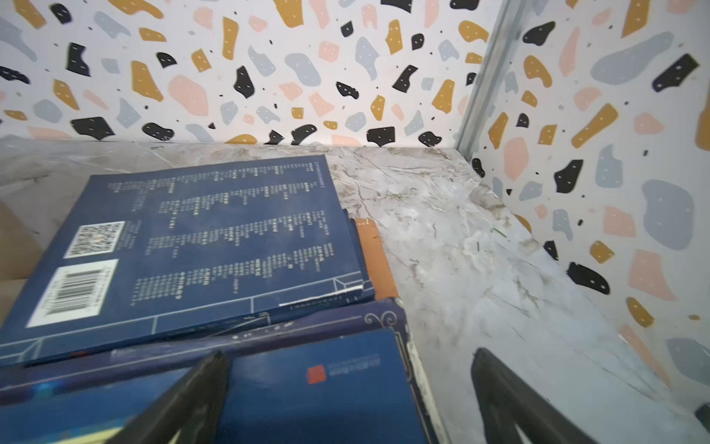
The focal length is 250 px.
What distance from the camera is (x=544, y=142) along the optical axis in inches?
13.79

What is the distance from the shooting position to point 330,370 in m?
0.100

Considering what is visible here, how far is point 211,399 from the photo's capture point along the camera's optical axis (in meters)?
0.085

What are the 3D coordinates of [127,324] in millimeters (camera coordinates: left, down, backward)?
(118, 51, -131)

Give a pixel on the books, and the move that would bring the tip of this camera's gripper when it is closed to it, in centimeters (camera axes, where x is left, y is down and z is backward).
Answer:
(326, 403), offset (1.0, 1.3, 0.2)

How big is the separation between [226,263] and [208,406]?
0.286 feet

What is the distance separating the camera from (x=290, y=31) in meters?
0.371

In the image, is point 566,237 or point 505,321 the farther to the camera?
point 566,237

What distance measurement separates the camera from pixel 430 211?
32.1 cm

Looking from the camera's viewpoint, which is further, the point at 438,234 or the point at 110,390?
the point at 438,234

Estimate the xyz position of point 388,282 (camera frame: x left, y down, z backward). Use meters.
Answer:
(-0.032, 0.049, -0.210)

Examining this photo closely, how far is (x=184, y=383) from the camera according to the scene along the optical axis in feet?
0.246

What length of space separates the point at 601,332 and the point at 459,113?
0.384 meters

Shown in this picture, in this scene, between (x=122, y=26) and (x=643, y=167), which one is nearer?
(x=643, y=167)

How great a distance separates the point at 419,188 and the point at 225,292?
28.6 cm

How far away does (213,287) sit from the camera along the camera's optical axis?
5.83 inches

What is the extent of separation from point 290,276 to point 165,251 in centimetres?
8.3

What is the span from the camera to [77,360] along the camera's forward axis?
110 mm
